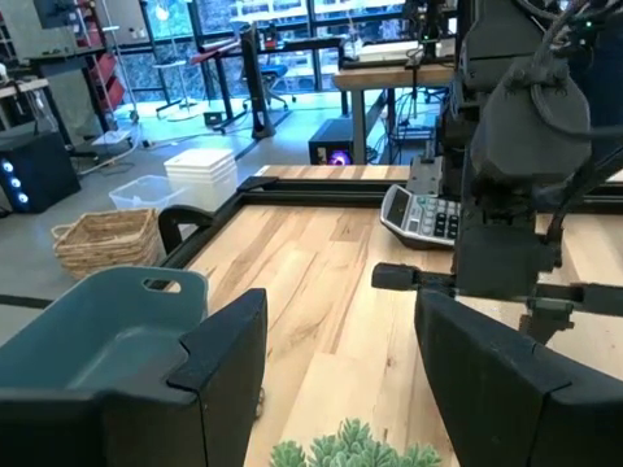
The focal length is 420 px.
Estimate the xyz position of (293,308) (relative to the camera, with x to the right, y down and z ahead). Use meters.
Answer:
(-0.020, 0.085, 0.478)

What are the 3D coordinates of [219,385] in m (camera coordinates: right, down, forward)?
(-0.014, 0.024, 0.065)

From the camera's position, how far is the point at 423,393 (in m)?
0.357

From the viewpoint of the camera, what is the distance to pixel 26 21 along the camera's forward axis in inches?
136.46

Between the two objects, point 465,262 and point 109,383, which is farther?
point 109,383

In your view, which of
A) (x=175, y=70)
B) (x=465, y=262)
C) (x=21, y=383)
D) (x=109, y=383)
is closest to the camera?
(x=465, y=262)

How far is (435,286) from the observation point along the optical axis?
331mm

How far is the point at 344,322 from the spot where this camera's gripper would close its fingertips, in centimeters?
34.6

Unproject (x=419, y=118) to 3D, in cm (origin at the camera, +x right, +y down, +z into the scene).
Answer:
(87.4, -92.7, 341.1)

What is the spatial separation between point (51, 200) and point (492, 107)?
373.7 centimetres

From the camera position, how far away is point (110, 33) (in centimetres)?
457.3

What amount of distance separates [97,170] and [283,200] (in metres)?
3.803

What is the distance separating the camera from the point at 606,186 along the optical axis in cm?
60.9

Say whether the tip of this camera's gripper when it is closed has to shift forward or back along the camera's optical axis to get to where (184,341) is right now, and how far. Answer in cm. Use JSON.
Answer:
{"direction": "back", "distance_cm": 3.5}

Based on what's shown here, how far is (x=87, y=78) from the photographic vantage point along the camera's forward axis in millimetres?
4280

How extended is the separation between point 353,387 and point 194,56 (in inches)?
189.18

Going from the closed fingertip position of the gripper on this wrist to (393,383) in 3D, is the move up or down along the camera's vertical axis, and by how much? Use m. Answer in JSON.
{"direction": "down", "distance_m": 0.112}

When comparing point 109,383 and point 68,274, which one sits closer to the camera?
point 109,383

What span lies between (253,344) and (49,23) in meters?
4.501

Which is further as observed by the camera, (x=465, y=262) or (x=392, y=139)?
(x=392, y=139)

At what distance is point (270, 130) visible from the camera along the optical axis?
4.192 metres

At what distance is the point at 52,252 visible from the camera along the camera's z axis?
2.615 meters

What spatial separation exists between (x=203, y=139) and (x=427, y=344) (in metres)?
4.441

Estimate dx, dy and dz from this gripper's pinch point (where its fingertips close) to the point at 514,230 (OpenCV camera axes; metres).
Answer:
(0.128, -0.022, 0.174)

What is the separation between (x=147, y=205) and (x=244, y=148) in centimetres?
153.9

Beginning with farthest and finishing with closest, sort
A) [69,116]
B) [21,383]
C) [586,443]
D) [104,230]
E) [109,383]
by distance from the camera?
[69,116]
[104,230]
[109,383]
[21,383]
[586,443]

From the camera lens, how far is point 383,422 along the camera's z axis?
33.7cm
